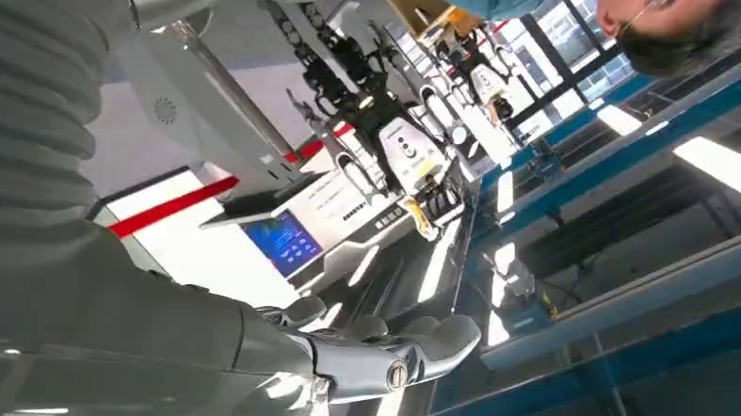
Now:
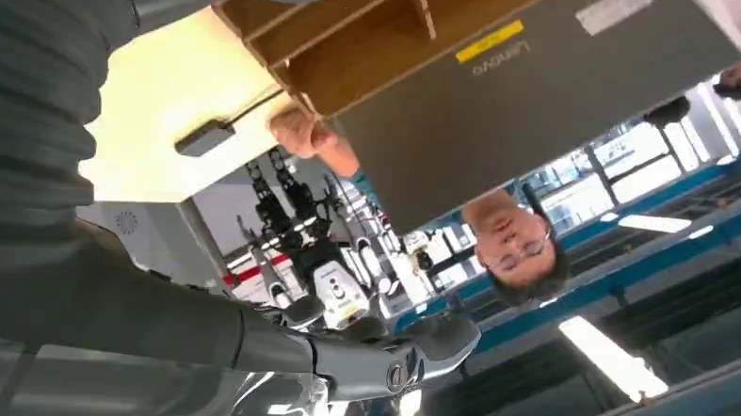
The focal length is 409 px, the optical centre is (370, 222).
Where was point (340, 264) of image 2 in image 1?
[406, 120]
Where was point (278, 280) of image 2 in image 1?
[343, 150]
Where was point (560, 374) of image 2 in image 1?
[676, 204]
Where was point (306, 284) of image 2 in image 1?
[373, 149]
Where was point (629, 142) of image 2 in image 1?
out of view
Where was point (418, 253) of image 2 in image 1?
[495, 101]
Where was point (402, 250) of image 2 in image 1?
[476, 102]
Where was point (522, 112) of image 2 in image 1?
out of view
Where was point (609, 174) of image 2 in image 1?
out of view
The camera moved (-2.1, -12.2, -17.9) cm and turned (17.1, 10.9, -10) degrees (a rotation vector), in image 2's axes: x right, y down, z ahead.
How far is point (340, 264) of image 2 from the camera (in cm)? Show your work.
Same point in image 1: (406, 120)
Lens distortion: small
Without the rotation = (406, 120) rotated by (-17.1, -10.9, 10) degrees = (334, 245)
Parallax in y = 245 - 264 = -19 px
Pixels from centre = 245 - 222 = 23 px
Depth = (focal length × move down - pixels from centre × move ahead) / parallax = (409 × (-12.2) - 23 × (-17.9)) / (-19) = (-4989.8 - (-411.7)) / (-19) = -4578.1 / (-19) = 241.0 cm
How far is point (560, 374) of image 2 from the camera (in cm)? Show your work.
Same point in image 1: (676, 204)
Lens distortion: small
Without the rotation = (676, 204) rotated by (-17.1, -10.9, 10) degrees = (568, 368)
Parallax in x = 568 - 560 = 8 px, too small to triangulate
Estimated depth ≈ 313.9 cm
